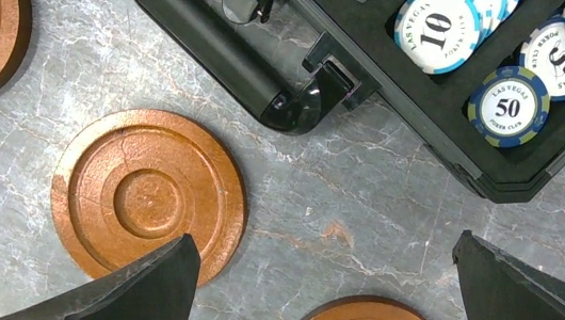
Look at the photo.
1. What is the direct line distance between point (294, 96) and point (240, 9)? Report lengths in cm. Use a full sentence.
As the crow flies, point (294, 96) to point (240, 9) is 5.1 centimetres.
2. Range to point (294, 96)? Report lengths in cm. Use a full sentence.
Seen from the camera, point (294, 96) lies at a depth of 24.7 centimetres.
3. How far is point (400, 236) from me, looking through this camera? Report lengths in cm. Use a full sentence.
Along the camera's viewing axis, point (400, 236) is 26.7 centimetres out.
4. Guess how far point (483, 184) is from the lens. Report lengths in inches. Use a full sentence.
The estimated depth of point (483, 184) from the camera is 8.3 inches.
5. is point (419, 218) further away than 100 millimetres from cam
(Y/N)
Y
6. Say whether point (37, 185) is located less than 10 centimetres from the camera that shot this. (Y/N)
N
